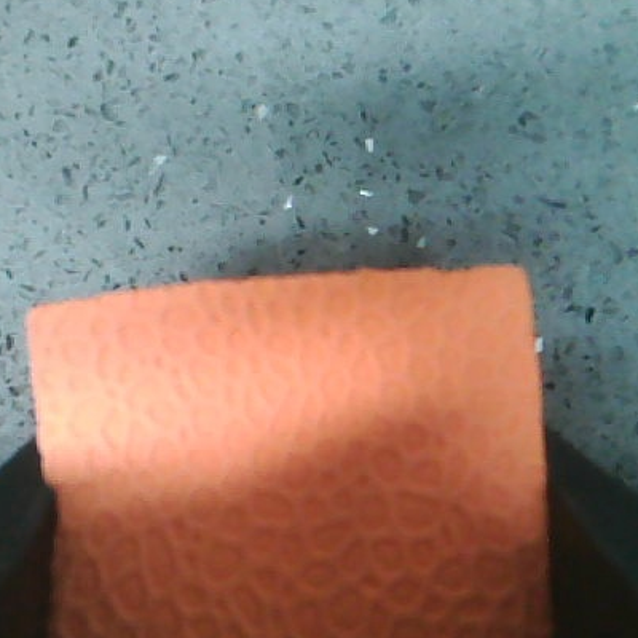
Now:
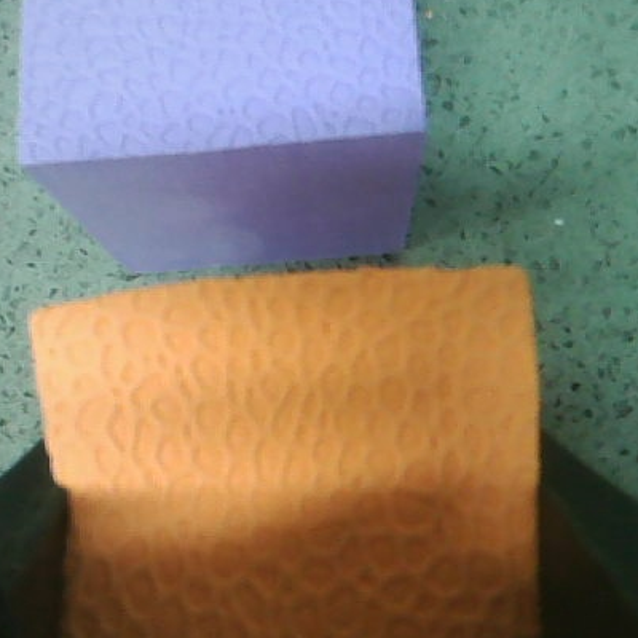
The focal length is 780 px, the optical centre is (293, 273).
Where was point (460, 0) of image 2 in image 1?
out of view
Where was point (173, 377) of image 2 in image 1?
moved
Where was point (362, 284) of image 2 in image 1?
moved
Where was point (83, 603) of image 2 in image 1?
moved
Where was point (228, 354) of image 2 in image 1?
moved
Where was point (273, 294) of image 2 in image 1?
moved
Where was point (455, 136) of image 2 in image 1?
out of view
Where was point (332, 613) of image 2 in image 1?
moved
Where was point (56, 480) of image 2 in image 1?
on the gripper
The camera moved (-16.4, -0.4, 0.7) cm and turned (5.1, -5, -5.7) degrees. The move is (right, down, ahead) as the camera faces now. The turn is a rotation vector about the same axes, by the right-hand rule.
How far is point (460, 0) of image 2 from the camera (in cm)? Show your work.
Match in image 1: out of view, so can't triangulate
Depth: about 18.2 cm
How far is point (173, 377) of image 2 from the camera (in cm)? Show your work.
Match in image 1: it moved, so can't triangulate
Depth: about 8.9 cm
